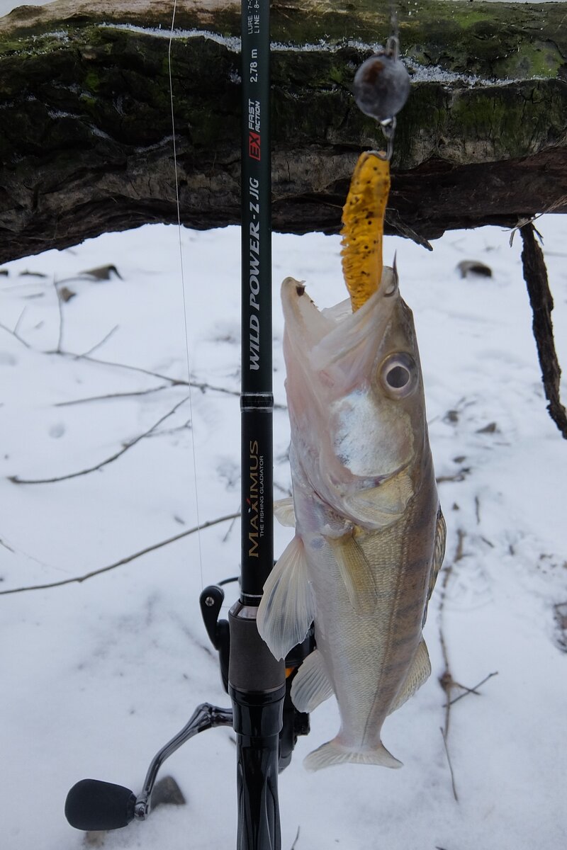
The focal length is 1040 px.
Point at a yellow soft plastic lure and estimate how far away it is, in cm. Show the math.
Position in the image: (365, 228)
Edges: (354, 311), (371, 153)
Size in pixels = √((371 - 354)² + (311 - 153)²) = 159 px
True size ≈ 6.6 cm
Distance from the camera = focal length · true size / size in pixels = 1040 · 6.6 / 159 = 43.2 cm
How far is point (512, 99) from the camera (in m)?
0.567
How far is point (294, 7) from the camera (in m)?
0.569
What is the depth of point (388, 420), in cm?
46.5
